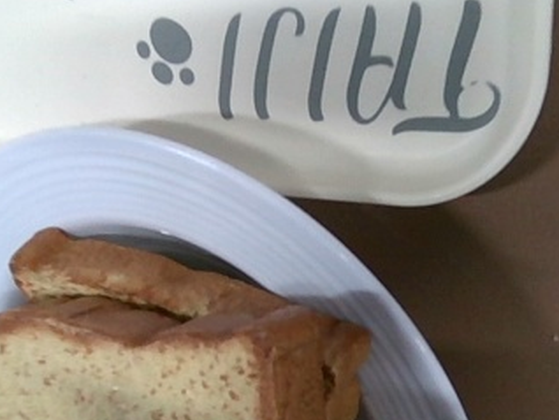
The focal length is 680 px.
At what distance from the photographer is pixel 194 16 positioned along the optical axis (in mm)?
196

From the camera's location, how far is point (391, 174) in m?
0.180

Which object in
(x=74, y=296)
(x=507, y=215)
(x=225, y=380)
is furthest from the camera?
(x=74, y=296)

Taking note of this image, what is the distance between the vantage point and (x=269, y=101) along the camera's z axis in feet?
0.633

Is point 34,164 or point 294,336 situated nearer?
point 294,336

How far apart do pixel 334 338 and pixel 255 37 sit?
0.274ft

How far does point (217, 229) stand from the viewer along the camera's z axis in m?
0.182

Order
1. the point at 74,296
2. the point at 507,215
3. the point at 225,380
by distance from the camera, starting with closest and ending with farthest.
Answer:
the point at 225,380
the point at 507,215
the point at 74,296

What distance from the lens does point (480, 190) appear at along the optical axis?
0.177 meters

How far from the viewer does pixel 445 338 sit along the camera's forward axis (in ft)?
0.651

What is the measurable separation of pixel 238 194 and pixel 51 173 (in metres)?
0.065

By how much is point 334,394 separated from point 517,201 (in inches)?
2.67

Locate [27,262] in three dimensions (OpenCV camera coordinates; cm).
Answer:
(-7.6, 1.6, 20.5)

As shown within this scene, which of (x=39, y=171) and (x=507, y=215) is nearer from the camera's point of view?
(x=507, y=215)

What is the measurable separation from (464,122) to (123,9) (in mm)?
105

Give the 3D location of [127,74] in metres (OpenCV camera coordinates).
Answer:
(-0.046, -0.041, 0.214)

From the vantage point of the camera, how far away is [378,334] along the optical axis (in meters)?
0.167

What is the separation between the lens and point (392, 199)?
17.7cm

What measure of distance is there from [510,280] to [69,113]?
0.492ft

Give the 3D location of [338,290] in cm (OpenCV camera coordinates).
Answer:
(1.5, 2.0, 16.8)

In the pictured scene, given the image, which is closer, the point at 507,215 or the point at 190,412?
the point at 190,412

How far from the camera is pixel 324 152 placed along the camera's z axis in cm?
19.0

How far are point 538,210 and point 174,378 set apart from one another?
0.100m
